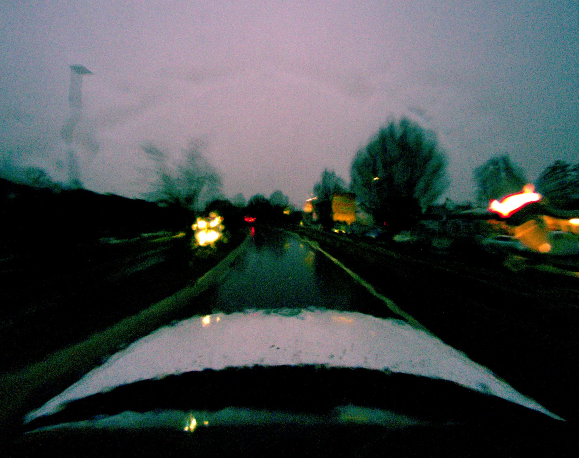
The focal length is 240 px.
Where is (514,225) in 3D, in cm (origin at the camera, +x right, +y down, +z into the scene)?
(3309, -49, 3732)

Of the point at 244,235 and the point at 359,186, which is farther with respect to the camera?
the point at 244,235

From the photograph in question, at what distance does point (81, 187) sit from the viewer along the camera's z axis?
10.7 m

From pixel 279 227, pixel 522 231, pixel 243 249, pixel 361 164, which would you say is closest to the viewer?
pixel 243 249

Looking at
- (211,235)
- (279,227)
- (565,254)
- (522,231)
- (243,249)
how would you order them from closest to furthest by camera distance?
(211,235)
(243,249)
(565,254)
(279,227)
(522,231)

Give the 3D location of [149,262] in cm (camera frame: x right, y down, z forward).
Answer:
(-384, 92, 661)

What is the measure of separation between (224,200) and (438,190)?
10.1 meters

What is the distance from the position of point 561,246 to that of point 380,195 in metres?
20.2

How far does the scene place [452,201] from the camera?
57775 mm

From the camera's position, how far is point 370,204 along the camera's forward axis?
13531 mm

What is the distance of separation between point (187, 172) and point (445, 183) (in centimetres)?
1143

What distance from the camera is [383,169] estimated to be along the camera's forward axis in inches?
514

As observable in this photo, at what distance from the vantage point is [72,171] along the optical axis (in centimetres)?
1043

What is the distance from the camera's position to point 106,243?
40.9 feet

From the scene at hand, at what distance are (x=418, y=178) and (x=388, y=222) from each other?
2605mm

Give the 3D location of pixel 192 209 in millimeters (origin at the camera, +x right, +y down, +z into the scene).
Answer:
(-3080, -595, 7572)

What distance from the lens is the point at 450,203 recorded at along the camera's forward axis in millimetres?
58040

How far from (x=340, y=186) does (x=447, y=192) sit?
44.6ft

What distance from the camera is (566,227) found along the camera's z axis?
1312 inches

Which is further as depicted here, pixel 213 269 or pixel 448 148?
pixel 448 148

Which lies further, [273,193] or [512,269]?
[273,193]

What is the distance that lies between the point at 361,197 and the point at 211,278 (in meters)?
11.4

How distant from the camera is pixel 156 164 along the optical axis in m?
6.54
